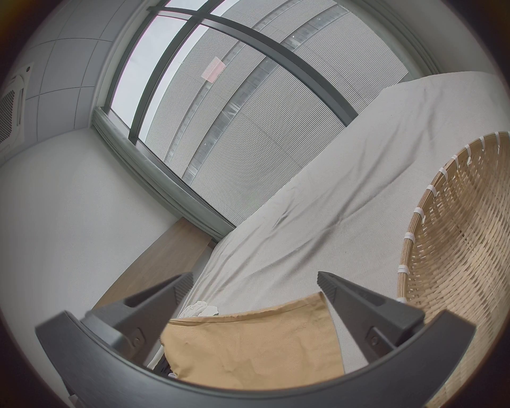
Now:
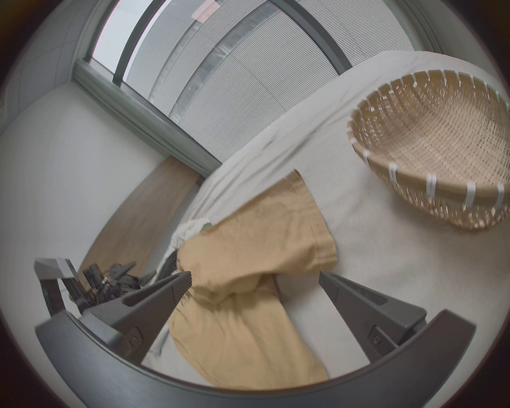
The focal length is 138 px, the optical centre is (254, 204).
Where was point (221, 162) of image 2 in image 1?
[234, 226]
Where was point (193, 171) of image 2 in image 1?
[205, 234]
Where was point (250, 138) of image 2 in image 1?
[262, 201]
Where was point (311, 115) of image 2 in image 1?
[329, 187]
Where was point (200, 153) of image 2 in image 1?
[212, 217]
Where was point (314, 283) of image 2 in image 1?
out of view
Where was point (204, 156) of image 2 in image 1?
[216, 220]
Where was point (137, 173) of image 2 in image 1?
[148, 234]
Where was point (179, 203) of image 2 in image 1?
[190, 269]
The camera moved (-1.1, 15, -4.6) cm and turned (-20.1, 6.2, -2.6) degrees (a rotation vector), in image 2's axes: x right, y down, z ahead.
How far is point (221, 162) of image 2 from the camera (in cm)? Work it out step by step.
Same point in image 1: (234, 226)
Lens distortion: small
Corrected for the turn = (234, 226) rotated by (20.1, -6.2, 2.6) degrees = (218, 176)
Parallax in y = 176 - 162 = 14 px
Pixels from centre = 176 - 204 = -28 px
Depth = (focal length * move down - pixels from centre * move ahead) / parallax = (138 * 15 - (-28) * (-4.6)) / 14 = (2070 - 128.8) / 14 = 1941.2 / 14 = 138.7 cm
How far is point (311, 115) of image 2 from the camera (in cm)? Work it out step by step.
Same point in image 1: (329, 187)
Lens distortion: too large to triangulate
Depth: about 45.7 cm
